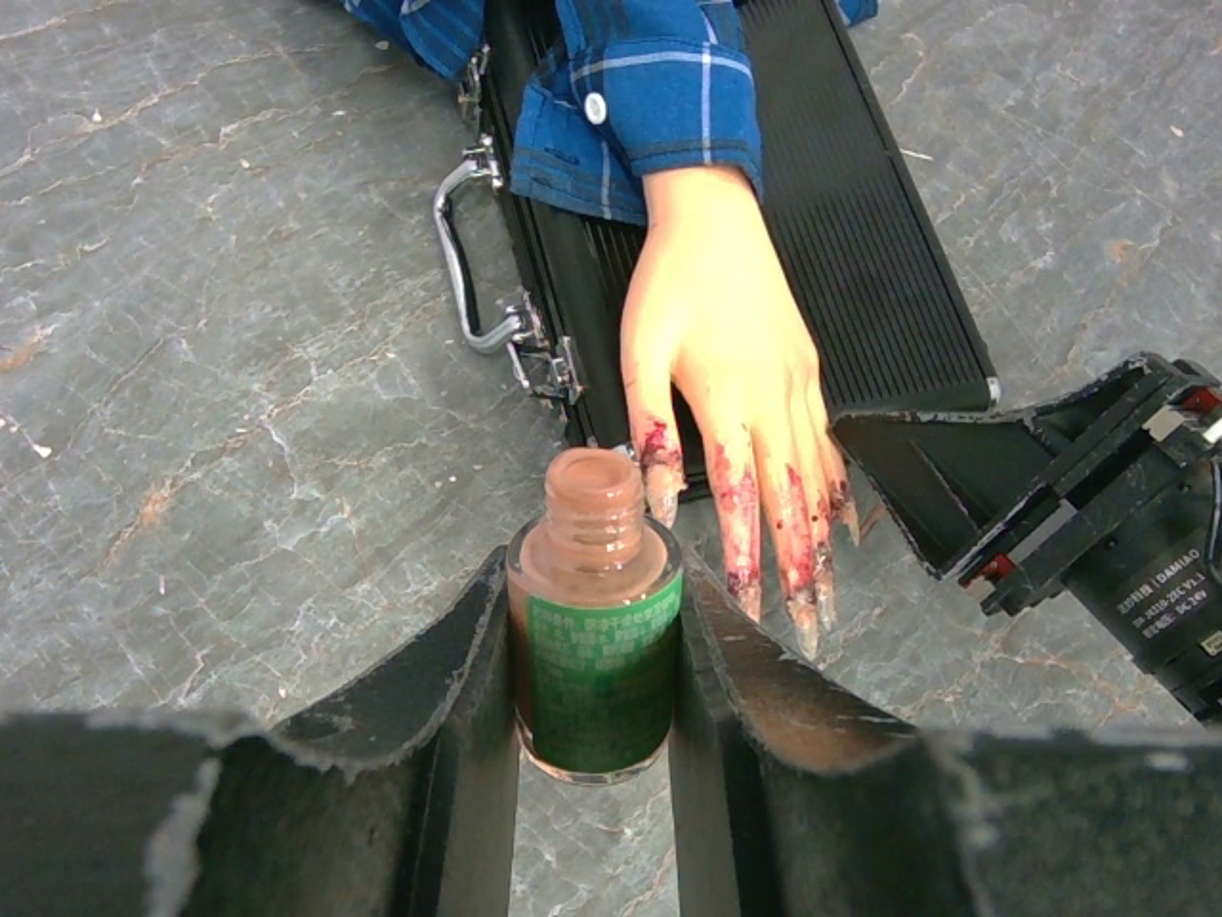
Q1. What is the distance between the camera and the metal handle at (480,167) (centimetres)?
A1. about 43.0 cm

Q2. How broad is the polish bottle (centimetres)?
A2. about 2.3 cm

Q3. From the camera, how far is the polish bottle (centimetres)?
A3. about 10.6 cm

